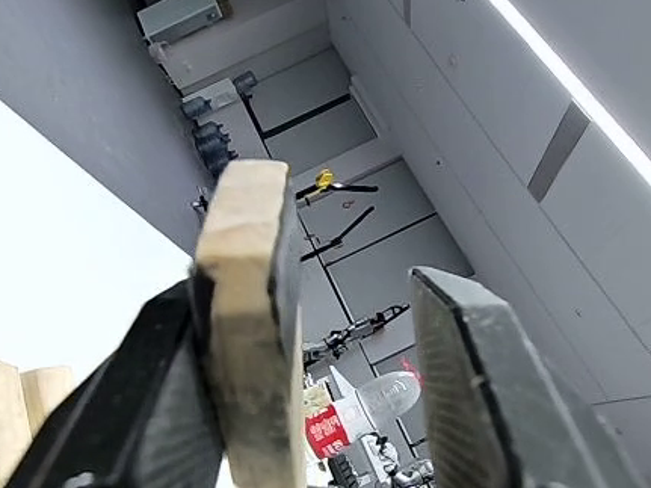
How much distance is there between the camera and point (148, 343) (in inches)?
2.64

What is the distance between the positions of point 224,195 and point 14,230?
1.223ft

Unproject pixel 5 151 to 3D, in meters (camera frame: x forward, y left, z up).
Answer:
(0.408, 0.275, 0.079)

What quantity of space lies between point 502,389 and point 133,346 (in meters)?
0.052

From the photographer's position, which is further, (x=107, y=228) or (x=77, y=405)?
(x=107, y=228)

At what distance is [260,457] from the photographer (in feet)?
0.262

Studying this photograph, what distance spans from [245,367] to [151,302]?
20mm

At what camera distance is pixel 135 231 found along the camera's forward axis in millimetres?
609

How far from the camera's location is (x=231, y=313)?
0.211 feet

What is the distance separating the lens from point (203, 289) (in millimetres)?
63

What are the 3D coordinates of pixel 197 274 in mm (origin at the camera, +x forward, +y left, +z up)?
(63, 18, -4)

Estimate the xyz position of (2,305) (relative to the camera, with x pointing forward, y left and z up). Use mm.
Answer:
(320, 220, -43)

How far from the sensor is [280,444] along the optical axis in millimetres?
78

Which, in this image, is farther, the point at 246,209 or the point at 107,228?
the point at 107,228

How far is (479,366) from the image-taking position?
63mm

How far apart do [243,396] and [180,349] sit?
0.014 meters

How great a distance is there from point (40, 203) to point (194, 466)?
0.435 metres

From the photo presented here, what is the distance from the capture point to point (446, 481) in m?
0.076

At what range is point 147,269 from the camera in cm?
58.7

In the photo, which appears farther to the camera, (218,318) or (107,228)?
(107,228)
